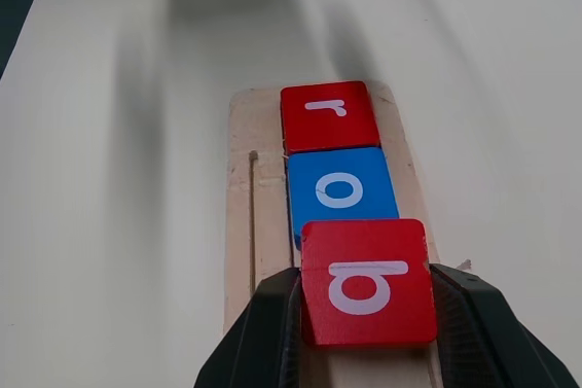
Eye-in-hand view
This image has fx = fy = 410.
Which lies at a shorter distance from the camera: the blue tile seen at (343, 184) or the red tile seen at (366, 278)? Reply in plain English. Should be the red tile.
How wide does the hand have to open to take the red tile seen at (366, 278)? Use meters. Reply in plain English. I'd estimate 0.030 m.
